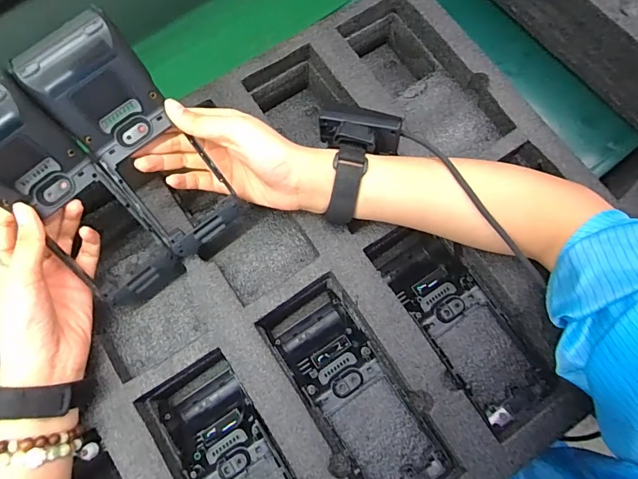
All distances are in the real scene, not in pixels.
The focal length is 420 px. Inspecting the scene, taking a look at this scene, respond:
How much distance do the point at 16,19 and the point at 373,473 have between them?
66.7 centimetres

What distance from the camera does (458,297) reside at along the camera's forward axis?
15.56 inches

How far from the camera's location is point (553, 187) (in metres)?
0.348

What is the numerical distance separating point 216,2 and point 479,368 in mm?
517

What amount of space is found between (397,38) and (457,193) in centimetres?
24.7

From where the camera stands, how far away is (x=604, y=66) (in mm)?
491

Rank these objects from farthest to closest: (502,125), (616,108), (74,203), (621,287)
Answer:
(616,108) → (502,125) → (74,203) → (621,287)

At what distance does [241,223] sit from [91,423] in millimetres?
208

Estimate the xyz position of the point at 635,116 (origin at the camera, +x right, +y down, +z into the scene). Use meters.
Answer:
(0.361, -0.141, 0.497)

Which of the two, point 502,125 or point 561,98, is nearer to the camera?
point 502,125

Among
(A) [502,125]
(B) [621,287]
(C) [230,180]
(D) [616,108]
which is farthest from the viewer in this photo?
(D) [616,108]

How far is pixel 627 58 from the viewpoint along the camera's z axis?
0.468m

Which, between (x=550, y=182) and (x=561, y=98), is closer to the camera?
(x=550, y=182)

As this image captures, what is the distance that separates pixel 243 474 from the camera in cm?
35.0

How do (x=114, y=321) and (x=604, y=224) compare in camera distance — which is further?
(x=114, y=321)

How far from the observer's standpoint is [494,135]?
0.436 m

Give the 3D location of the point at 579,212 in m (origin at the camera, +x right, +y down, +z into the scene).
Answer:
(0.206, -0.021, 0.342)

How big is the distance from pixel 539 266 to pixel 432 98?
0.658 ft

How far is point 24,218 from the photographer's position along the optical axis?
0.305 meters

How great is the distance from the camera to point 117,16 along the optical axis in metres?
0.624

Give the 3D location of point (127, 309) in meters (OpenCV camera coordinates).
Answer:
(-0.176, 0.064, 0.379)

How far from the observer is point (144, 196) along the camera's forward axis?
380mm

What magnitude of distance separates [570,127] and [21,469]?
63.3 centimetres
